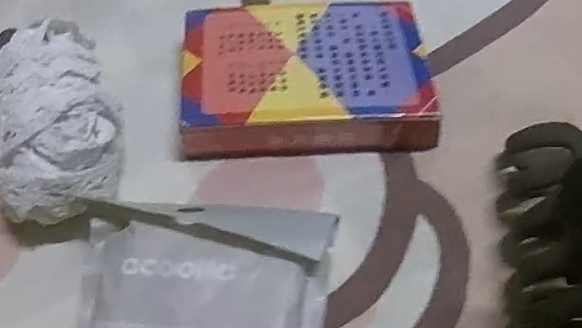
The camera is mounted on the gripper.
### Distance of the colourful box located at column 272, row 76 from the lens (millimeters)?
209 millimeters or so.

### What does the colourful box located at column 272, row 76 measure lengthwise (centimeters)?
It comes to about 8.8 centimeters.

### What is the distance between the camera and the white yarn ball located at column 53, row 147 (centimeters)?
About 18.6 centimeters.

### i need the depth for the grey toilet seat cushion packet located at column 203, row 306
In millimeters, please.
Its depth is about 164 millimeters.

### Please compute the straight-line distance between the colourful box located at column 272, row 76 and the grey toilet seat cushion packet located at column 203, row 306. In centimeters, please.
Around 9.0 centimeters, point to point.

